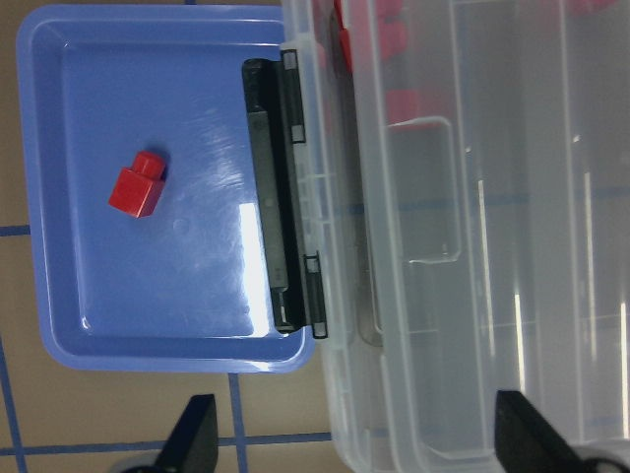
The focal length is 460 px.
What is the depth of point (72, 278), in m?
0.453
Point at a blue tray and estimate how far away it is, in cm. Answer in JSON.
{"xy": [162, 291], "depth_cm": 45.9}
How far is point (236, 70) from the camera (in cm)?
42.5
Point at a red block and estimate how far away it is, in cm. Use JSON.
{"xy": [139, 186], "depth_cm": 41.3}
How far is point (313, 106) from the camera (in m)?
0.261
